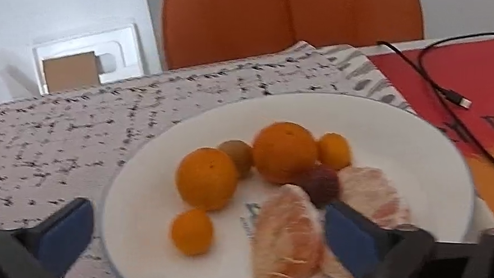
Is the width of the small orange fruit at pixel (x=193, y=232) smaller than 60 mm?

Yes

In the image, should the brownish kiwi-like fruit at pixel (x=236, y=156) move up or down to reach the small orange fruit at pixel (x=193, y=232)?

Down

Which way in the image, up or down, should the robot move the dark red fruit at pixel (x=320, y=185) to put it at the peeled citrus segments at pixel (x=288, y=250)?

Down

